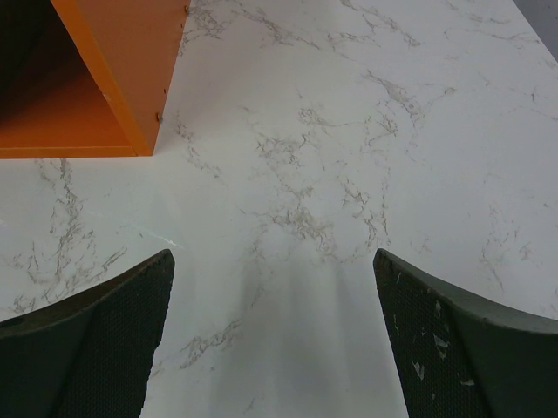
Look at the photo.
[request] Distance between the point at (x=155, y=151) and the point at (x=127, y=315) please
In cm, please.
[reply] 19.3 cm
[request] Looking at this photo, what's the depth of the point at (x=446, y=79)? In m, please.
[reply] 0.312 m
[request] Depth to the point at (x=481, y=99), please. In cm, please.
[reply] 29.8 cm
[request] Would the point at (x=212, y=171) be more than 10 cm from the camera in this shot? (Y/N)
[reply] Y
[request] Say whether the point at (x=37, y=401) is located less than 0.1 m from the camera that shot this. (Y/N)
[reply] Y
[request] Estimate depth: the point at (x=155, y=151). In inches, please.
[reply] 10.7 in
